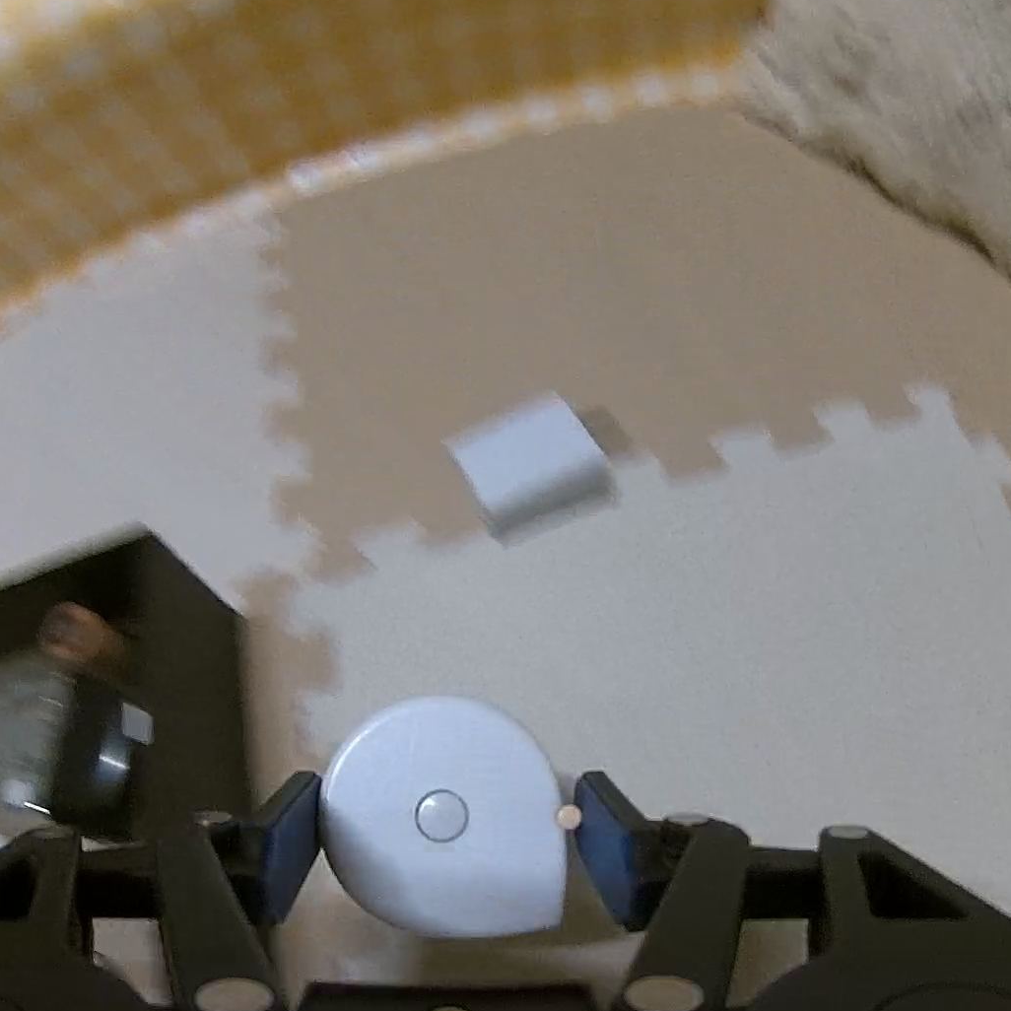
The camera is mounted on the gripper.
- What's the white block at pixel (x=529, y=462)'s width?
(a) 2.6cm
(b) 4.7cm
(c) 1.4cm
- (b) 4.7cm
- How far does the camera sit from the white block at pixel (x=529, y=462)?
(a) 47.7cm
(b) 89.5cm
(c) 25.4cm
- (c) 25.4cm
